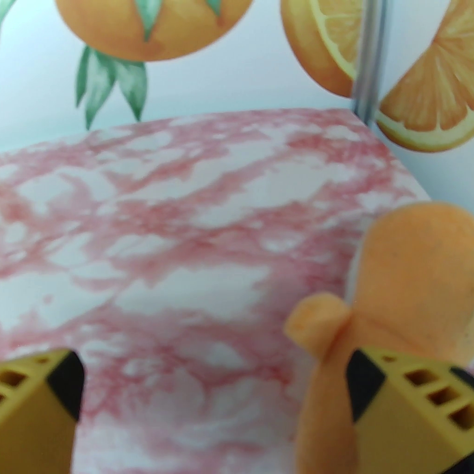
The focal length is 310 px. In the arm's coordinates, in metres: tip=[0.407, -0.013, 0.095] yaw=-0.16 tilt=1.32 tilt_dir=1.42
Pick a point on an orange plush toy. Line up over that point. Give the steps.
Orange plush toy: at (423, 278)
Where the gripper would land: (223, 424)
Offset right in the image ≈ 0.099 m
Offset up in the image ≈ 0.039 m
Image right, in the arm's axes = (cos(yaw), sin(yaw)) = (cos(-0.16), sin(-0.16)) = (0.987, -0.159)
Image up, in the arm's axes = (-sin(yaw), cos(yaw)) = (0.159, 0.987)
Move = offset right × image right + offset up × image up = 0.099 × (0.987, -0.159) + 0.039 × (0.159, 0.987) = (0.104, 0.023) m
New position = tip + move = (0.407, -0.013) + (0.104, 0.023) = (0.511, 0.010) m
Distance to move = √(0.104² + 0.023²) = 0.107 m
Lined up before moving (within 0.02 m)? 0.107 ≥ 0.02, so no
